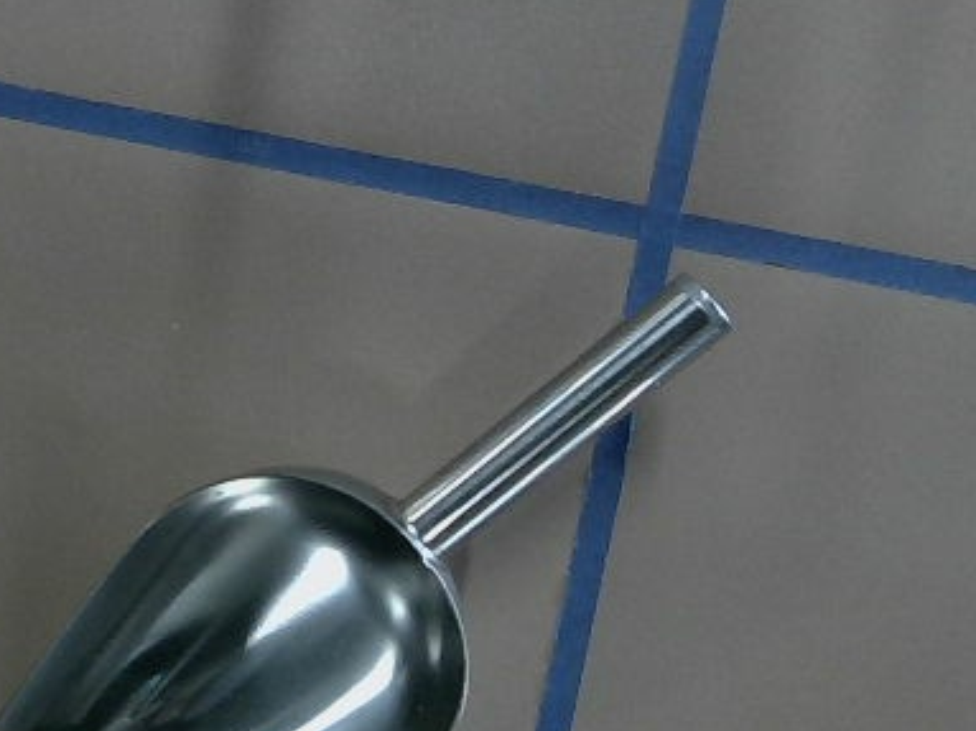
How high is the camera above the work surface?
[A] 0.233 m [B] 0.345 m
B

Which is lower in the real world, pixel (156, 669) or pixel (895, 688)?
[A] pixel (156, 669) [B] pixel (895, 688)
B

